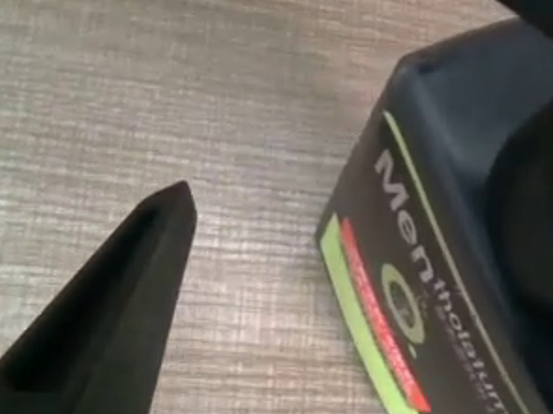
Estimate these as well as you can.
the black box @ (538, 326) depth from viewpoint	8 cm.
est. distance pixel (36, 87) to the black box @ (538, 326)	15 cm.
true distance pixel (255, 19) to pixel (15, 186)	8 cm.
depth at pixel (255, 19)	19 cm.
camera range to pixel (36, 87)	18 cm.
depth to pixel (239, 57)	19 cm.
